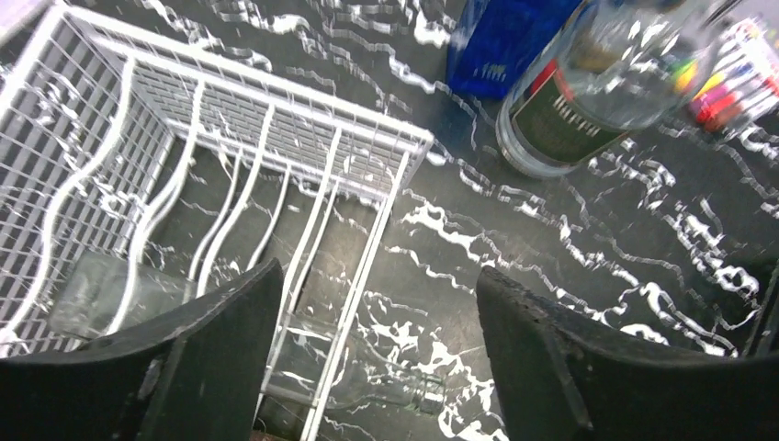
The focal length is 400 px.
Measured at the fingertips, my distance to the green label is 217mm.
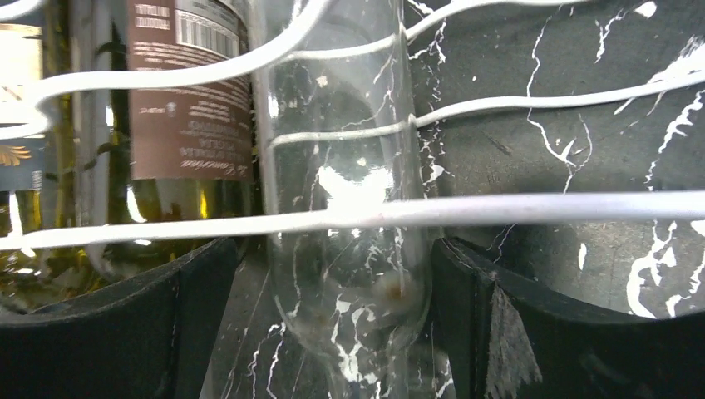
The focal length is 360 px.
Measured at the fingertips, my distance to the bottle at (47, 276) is 157mm.
